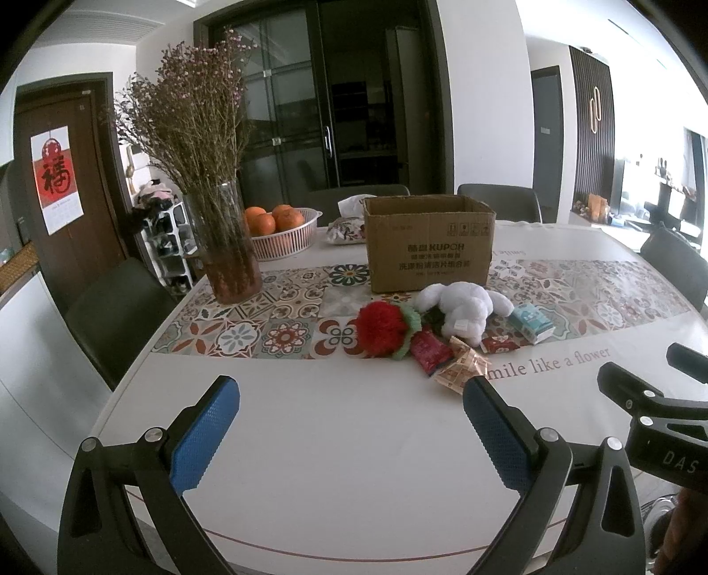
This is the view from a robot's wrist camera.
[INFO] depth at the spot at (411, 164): 1.649 m
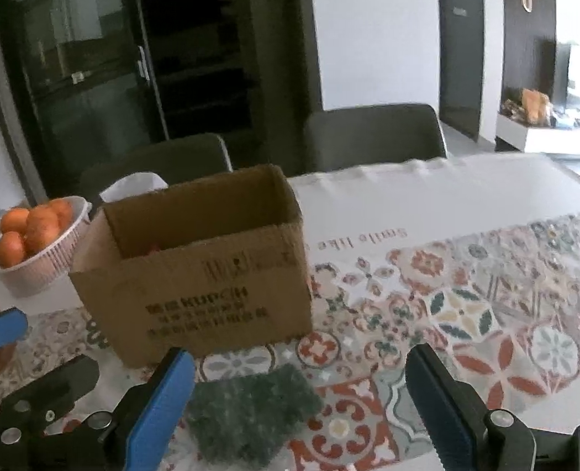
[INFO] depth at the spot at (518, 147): 2.172 m
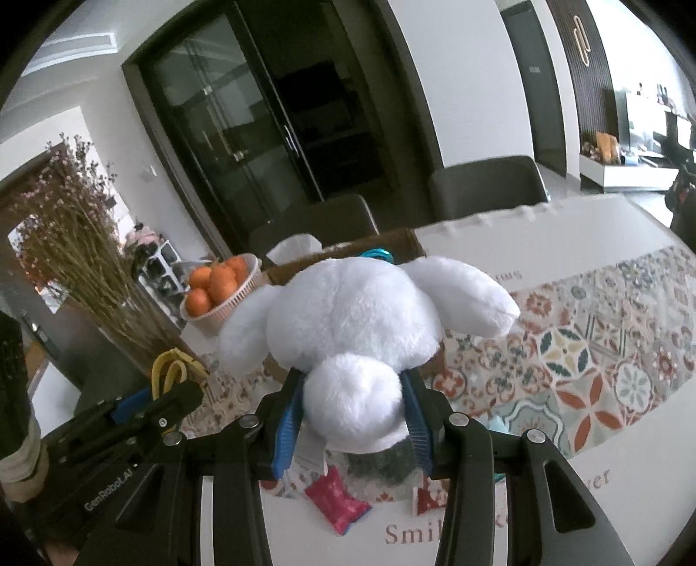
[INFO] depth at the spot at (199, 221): 1.519 m
